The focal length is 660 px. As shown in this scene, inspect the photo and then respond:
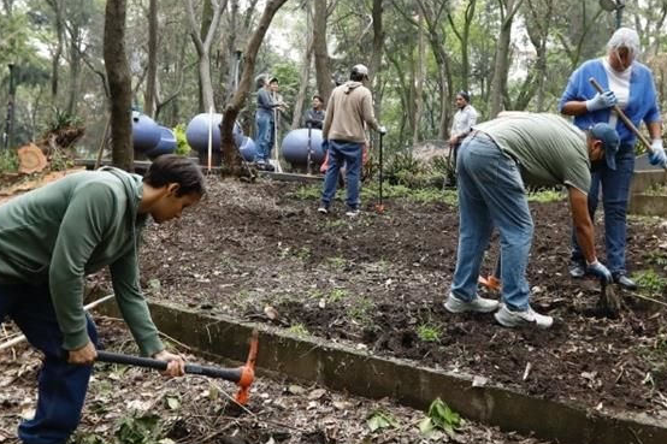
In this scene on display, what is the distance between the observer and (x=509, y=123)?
12.5ft

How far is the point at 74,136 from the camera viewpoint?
10.7m

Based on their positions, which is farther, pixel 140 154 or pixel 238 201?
pixel 140 154

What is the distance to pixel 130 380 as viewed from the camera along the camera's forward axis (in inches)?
135

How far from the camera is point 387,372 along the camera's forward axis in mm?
3181

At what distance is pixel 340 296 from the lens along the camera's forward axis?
14.2ft

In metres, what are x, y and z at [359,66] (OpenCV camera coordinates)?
(0.27, -1.71, 7.57)

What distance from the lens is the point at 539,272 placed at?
4.88m

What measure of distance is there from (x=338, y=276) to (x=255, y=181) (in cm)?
544

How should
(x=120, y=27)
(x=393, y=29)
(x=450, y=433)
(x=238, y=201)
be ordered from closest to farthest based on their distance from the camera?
(x=450, y=433) → (x=120, y=27) → (x=238, y=201) → (x=393, y=29)

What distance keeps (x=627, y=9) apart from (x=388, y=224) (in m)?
25.0

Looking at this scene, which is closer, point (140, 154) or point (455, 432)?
point (455, 432)

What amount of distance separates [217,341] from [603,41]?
30.3m

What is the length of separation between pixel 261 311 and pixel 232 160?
6.69 metres

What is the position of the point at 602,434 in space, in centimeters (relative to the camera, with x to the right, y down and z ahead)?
(111, 89, 273)

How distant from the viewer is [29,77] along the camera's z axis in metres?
31.0

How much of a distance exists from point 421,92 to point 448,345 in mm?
24469

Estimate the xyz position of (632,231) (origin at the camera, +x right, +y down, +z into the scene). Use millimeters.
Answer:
(2538, 98, 5784)

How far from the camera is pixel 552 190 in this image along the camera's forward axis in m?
8.94

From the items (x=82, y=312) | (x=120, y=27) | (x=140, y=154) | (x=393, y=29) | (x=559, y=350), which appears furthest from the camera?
(x=393, y=29)

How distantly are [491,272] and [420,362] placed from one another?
1990mm

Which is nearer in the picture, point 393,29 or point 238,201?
point 238,201

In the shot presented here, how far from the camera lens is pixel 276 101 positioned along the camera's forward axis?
12961 millimetres
